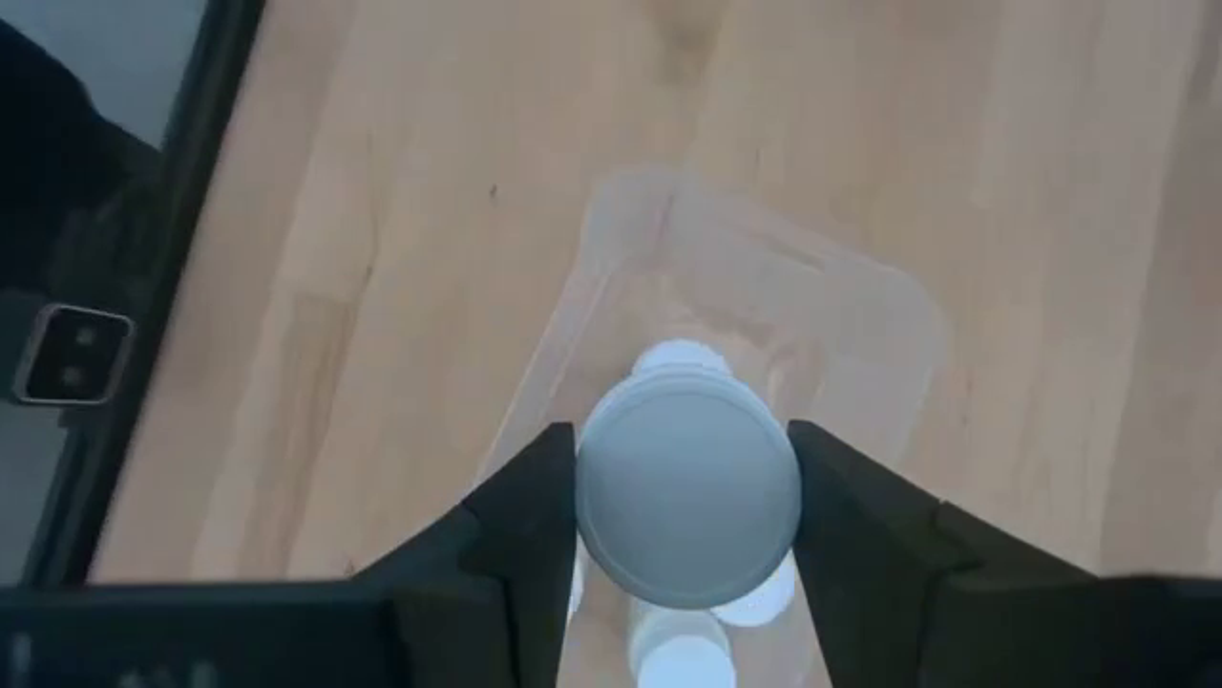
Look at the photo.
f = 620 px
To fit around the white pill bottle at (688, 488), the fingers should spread 3.6 centimetres.
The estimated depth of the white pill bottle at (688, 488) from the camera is 9.4 centimetres.
